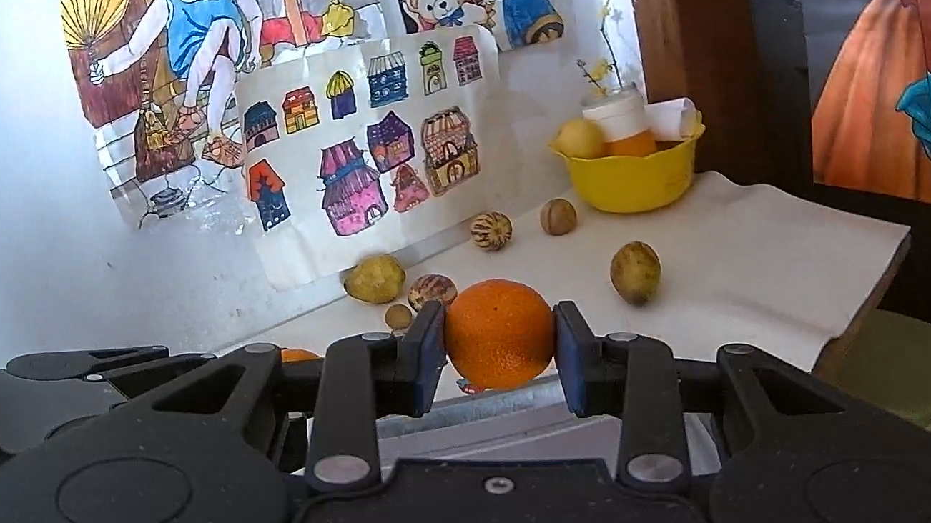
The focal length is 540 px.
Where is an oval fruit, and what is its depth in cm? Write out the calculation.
Pixel: (499, 324)
Endpoints: (499, 279), (499, 389)
Size in the image = 389 - 279 = 110 px
True size ≈ 2.9 cm
Distance = focal length × true size / size in the image = 540 × 2.9 / 110 = 14.2 cm
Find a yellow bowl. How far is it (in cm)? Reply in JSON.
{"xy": [614, 182], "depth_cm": 66.5}
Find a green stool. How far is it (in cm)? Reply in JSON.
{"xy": [896, 366], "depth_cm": 59.9}
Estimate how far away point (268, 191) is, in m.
0.576
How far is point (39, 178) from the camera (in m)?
0.420
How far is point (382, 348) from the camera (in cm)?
10.2
